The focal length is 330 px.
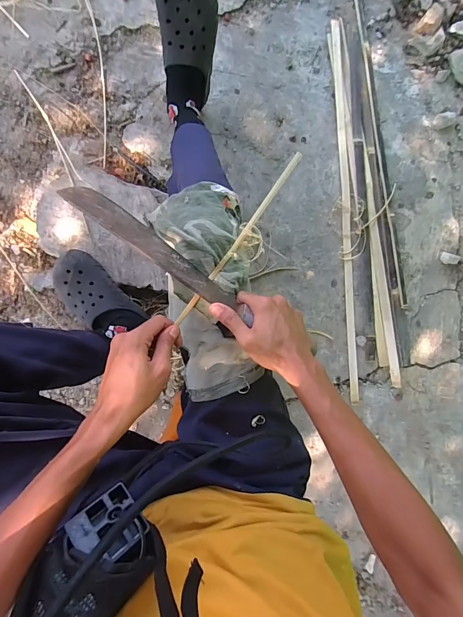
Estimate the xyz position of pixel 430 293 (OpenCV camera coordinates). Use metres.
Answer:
(0.535, -0.040, 0.882)

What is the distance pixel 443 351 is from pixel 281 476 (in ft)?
2.132

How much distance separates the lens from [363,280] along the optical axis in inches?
33.86

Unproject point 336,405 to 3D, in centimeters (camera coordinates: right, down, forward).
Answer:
(12.5, 11.5, 38.8)

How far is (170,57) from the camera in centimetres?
67.6

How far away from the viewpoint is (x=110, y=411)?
1.133 feet

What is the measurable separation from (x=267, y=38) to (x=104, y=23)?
0.420m

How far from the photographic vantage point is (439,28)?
90.1 cm

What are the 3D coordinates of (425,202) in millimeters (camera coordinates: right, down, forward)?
(537, -293, 905)

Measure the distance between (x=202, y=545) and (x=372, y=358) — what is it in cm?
64.1

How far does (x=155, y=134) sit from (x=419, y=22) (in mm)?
812

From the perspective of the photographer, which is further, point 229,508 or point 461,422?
point 461,422

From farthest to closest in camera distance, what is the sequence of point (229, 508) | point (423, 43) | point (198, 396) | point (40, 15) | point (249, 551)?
point (423, 43), point (40, 15), point (198, 396), point (229, 508), point (249, 551)

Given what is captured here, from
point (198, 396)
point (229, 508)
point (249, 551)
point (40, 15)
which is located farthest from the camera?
point (40, 15)

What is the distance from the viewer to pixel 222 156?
843mm

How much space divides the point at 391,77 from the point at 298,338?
0.921 m

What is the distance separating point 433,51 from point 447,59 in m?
0.049

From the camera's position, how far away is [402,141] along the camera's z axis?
911mm

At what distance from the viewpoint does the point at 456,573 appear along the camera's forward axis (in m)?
0.300

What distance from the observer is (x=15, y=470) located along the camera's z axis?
1.312 ft

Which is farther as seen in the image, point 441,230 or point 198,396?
point 441,230

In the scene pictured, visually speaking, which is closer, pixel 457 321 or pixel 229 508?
pixel 229 508

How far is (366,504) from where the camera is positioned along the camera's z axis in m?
0.353
